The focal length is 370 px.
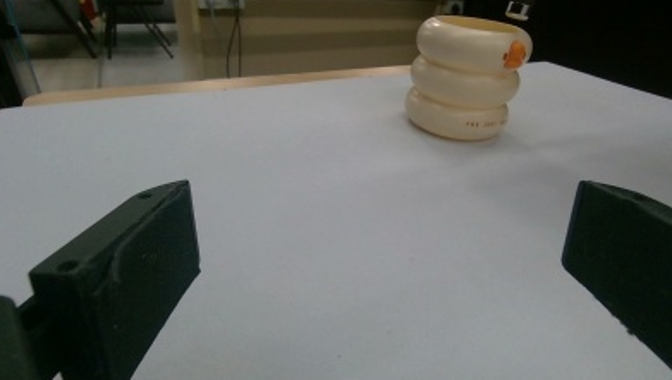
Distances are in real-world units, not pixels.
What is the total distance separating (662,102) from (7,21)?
62.35 inches

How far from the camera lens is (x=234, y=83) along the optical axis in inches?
19.76

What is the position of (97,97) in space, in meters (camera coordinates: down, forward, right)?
(-0.106, 0.424, -0.272)

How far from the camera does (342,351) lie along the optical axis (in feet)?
0.534

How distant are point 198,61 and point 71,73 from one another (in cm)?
158.1

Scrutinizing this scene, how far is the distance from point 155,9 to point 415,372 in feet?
11.070

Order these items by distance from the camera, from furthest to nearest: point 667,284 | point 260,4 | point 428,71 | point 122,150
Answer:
point 260,4 > point 428,71 > point 122,150 > point 667,284

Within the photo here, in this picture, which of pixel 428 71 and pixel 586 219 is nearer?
pixel 586 219

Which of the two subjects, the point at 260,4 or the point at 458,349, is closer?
the point at 458,349

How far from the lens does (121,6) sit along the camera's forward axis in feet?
9.404

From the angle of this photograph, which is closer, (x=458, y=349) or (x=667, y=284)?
(x=667, y=284)

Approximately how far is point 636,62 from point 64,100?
1.085 metres

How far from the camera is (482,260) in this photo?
218 mm

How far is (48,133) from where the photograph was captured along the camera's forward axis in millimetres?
306

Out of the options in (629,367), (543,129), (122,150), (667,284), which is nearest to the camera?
(667,284)

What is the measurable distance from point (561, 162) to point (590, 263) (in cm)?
29.7

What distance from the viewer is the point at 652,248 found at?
0.225 feet

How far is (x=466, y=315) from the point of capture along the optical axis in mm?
183

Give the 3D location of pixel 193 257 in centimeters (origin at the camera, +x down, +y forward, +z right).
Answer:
(1.6, 8.9, -3.4)

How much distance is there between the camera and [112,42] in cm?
302.3

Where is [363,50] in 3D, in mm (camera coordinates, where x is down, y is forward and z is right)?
(-648, 1729, 128)

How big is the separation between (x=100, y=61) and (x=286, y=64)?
1902 millimetres

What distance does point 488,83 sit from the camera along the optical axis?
321 millimetres
